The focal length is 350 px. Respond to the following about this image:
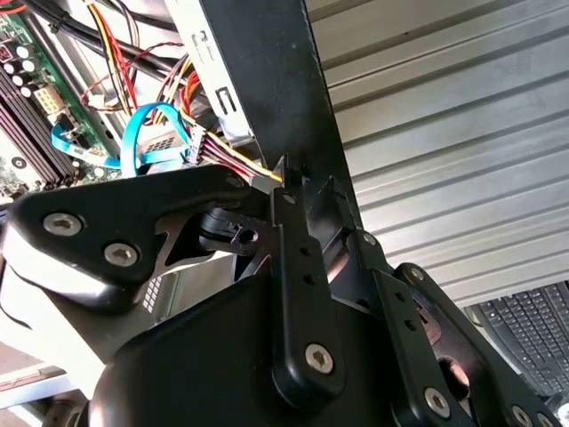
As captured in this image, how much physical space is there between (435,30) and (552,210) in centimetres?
27.0

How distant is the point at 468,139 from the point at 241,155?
291 mm

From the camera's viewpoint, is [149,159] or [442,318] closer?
[442,318]

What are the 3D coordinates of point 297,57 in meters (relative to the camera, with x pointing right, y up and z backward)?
(0.005, 0.060, -0.136)

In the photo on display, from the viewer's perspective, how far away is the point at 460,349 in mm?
98

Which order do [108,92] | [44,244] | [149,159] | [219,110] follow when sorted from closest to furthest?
1. [44,244]
2. [219,110]
3. [149,159]
4. [108,92]

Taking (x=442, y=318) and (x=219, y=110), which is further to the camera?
(x=219, y=110)

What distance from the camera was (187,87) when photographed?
166 millimetres

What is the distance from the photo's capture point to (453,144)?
35.6cm

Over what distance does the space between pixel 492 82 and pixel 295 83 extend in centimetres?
27.0

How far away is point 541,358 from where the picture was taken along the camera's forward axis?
70.1cm

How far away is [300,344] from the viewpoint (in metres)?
0.067

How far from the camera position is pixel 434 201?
1.293 ft

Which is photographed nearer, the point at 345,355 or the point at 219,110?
the point at 345,355

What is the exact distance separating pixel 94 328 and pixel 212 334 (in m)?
0.024

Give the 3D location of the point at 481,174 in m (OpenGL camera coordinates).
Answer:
(0.214, 0.040, -0.378)

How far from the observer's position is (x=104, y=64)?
28.6 cm

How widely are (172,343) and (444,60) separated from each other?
1.099 ft

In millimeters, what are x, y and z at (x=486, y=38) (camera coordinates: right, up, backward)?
(176, 150, -300)

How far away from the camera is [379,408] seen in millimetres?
71

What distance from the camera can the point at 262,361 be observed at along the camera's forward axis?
6.8 centimetres

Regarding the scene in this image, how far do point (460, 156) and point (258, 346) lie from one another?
359 millimetres

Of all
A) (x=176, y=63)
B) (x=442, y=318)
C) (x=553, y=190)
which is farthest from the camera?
(x=553, y=190)
